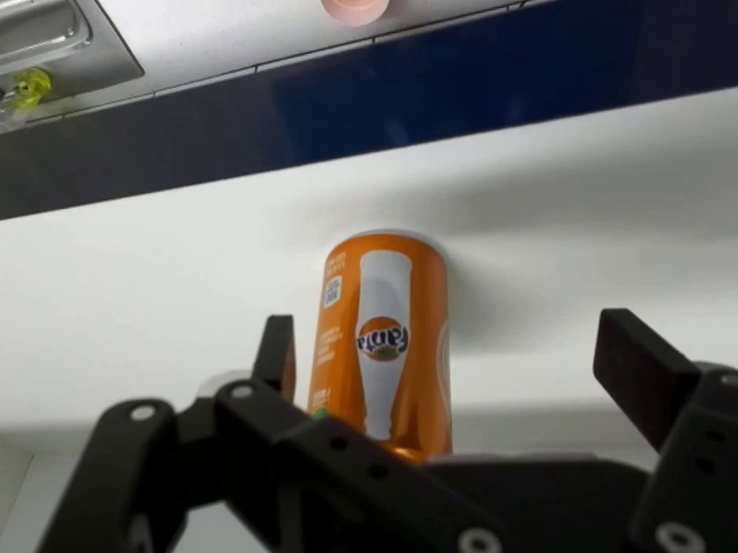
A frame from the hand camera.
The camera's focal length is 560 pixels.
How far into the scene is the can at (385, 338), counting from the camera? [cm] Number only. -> 21.3
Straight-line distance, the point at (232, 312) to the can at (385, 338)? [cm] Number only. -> 12.0
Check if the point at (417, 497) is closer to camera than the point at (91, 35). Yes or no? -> yes
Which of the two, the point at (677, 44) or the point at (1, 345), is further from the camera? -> point at (1, 345)
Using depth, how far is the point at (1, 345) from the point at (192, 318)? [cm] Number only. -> 14.9
